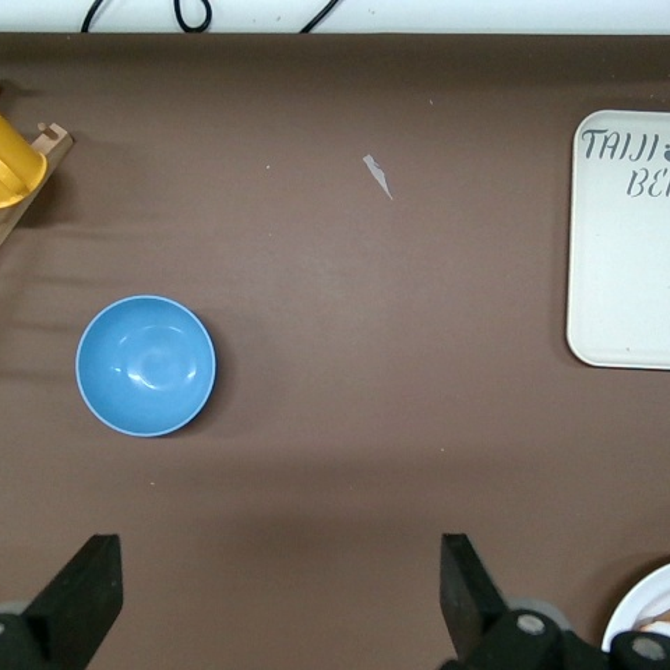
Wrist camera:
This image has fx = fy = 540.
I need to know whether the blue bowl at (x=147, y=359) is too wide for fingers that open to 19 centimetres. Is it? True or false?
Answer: false
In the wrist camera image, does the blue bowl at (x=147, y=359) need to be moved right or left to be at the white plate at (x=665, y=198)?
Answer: right
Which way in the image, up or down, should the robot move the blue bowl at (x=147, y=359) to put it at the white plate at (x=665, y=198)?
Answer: up
